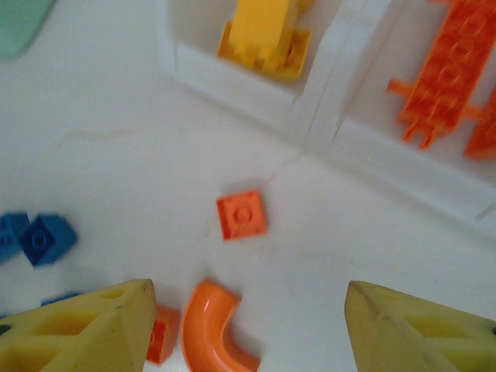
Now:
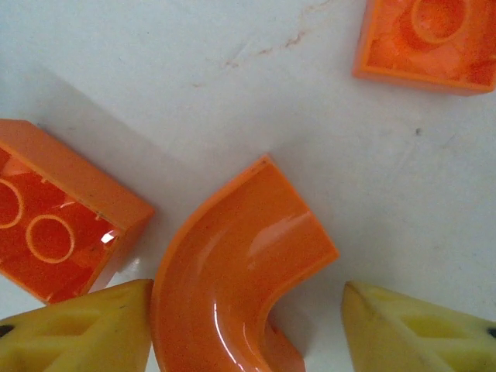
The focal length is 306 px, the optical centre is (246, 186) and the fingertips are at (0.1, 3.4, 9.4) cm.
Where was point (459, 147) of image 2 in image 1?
[279, 246]
